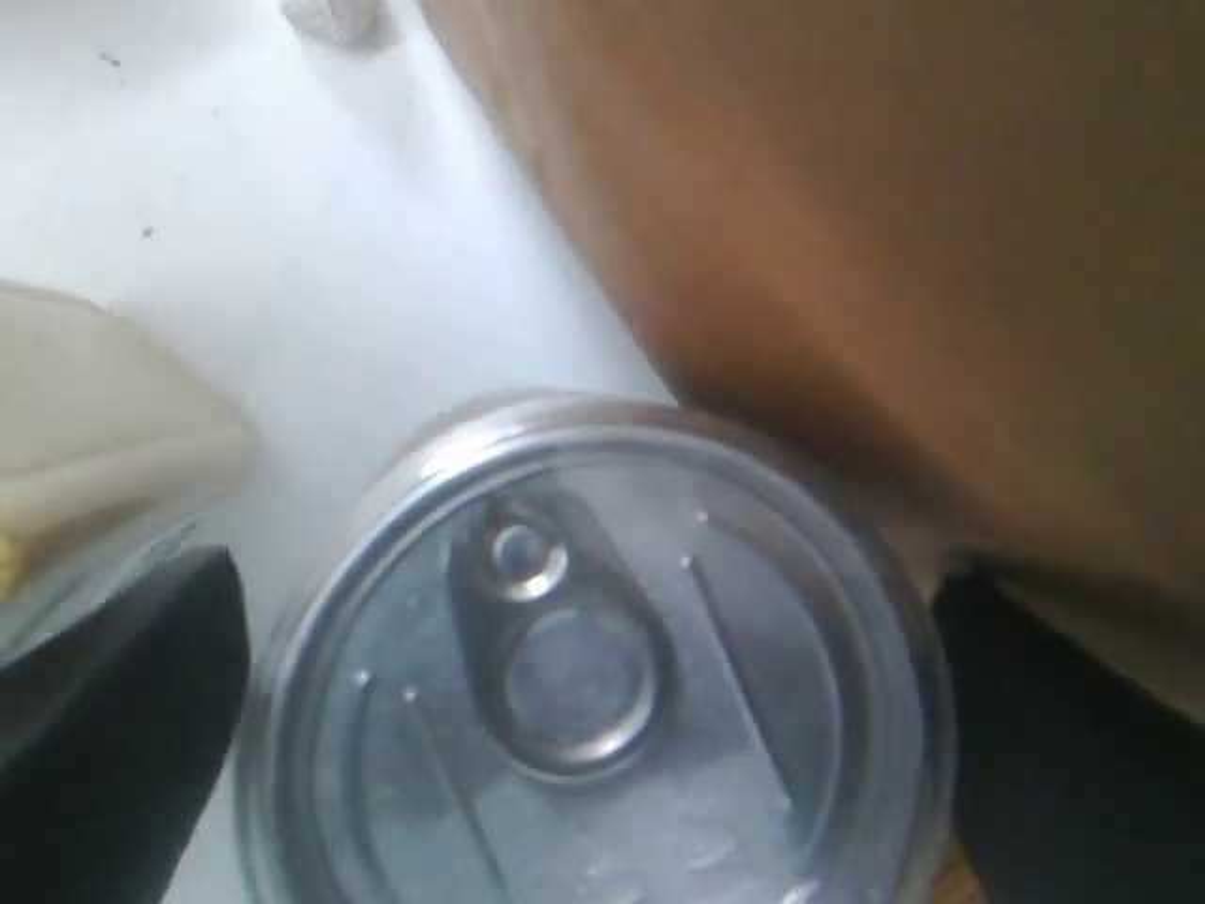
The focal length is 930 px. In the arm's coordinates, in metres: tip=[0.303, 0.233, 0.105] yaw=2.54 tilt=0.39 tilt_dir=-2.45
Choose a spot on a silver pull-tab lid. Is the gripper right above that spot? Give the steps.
Silver pull-tab lid: at (603, 660)
Going straight down, the gripper lands at: (595, 656)
Gap right in the image ≈ -0.003 m
Gap up in the image ≈ 0.006 m
Image right, in the arm's axes = (cos(yaw), sin(yaw)) = (cos(2.54), sin(2.54)) = (-0.824, 0.566)
Image up, in the arm's axes = (-sin(yaw), cos(yaw)) = (-0.566, -0.824)
Move = gap right × image right + gap up × image up = -0.003 × (-0.824, 0.566) + 0.006 × (-0.566, -0.824) = (-0.001, -0.007) m
Target = tip + move = (0.303, 0.233) + (-0.001, -0.007) = (0.302, 0.226) m
Length of the move = √((-0.001)² + (-0.007)²) = 0.007 m
Lined up (within 0.02 m)? 0.007 < 0.02, so yes
